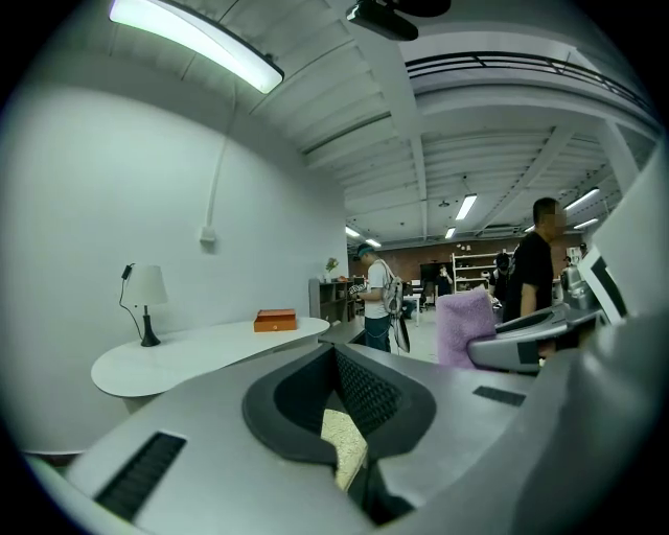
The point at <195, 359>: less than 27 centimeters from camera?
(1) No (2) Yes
1

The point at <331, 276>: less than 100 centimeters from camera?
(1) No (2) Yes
1

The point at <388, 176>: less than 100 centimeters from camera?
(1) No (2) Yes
1

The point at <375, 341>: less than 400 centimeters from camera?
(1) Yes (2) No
1

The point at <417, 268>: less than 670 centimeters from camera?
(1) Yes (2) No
1

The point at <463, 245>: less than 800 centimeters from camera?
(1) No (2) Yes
2

